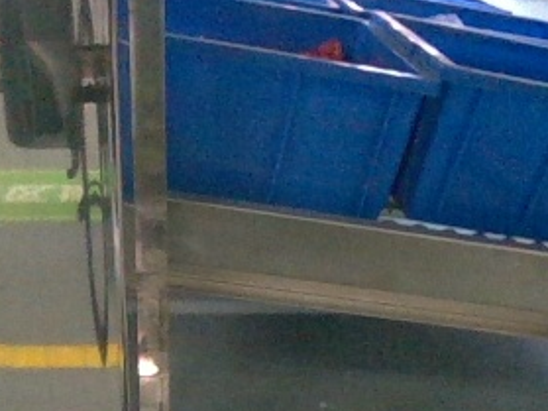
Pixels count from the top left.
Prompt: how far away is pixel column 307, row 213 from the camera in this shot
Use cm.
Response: 85.5 cm

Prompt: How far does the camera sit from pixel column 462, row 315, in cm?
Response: 91.6 cm

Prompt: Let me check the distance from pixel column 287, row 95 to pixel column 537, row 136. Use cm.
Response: 27.7 cm

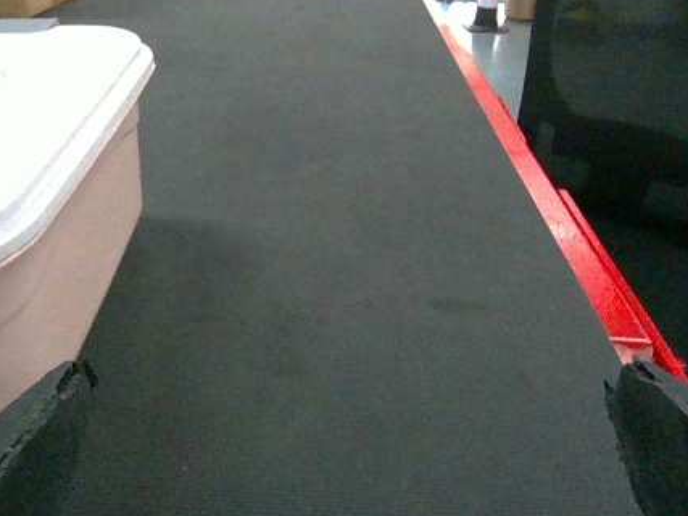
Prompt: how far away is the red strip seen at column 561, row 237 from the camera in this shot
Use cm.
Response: 57.7 cm

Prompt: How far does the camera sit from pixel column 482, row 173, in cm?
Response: 67.8 cm

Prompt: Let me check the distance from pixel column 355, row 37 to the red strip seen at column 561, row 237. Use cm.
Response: 65.7 cm

